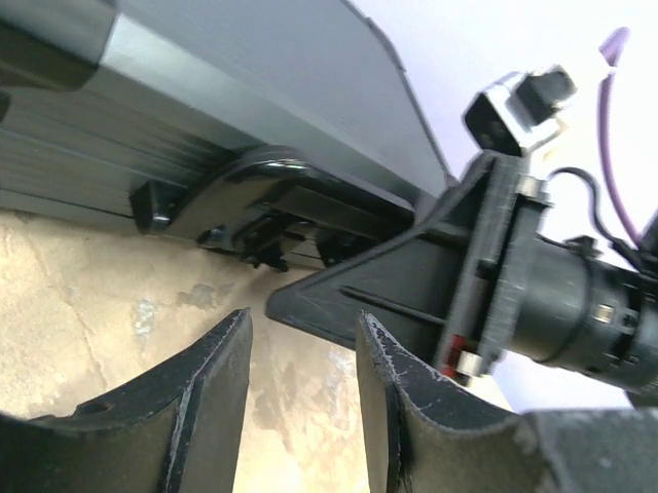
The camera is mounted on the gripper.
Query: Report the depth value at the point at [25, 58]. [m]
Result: ~0.11 m
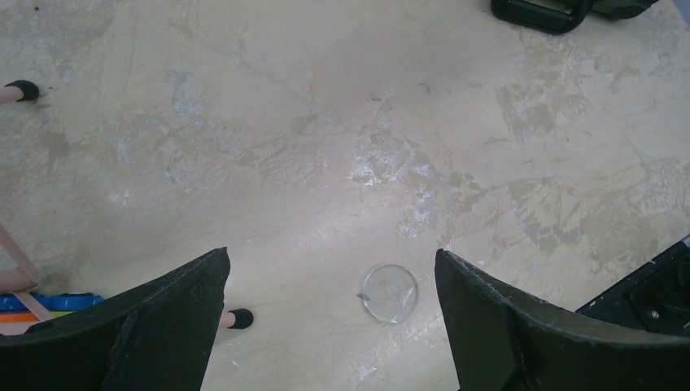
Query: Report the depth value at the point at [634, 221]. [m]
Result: ~0.47 m
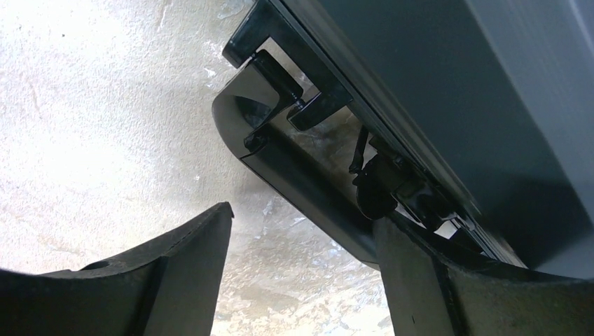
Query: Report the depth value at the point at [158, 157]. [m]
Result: ~0.15 m
